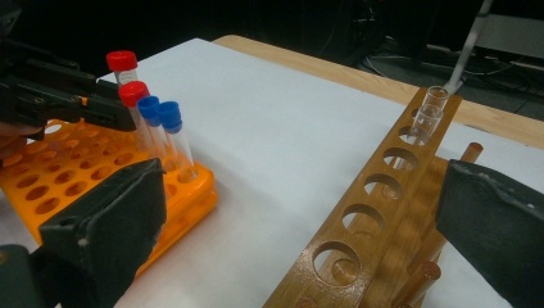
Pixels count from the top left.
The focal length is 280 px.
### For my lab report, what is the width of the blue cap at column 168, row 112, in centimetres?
Looks like 1.4 cm.

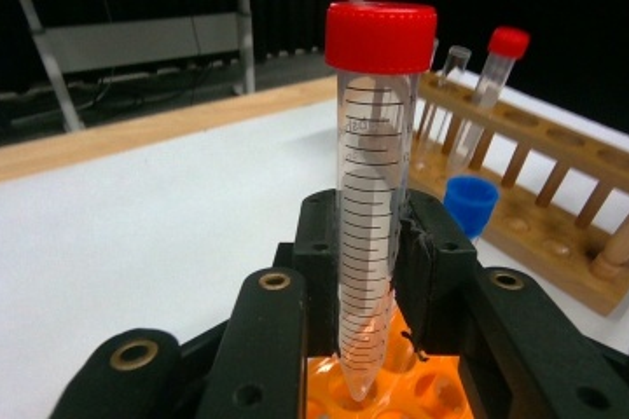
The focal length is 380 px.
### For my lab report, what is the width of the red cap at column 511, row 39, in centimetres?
Looks like 2.0 cm.

